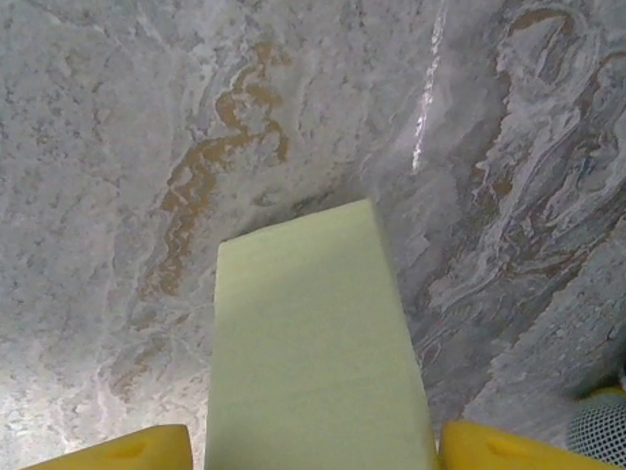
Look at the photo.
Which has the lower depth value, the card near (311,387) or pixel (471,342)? For the card near (311,387) versus pixel (471,342), closer to the camera is the card near (311,387).
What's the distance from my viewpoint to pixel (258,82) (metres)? Along the camera's viewing axis, pixel (258,82) is 0.103 metres out.
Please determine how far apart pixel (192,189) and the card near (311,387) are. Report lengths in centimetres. Pixel (192,189) and the card near (311,387) are 5.1 centimetres apart.
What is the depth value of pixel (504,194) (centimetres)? Pixel (504,194) appears at a camera distance of 14.4 centimetres.
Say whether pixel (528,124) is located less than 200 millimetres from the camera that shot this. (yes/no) Yes.
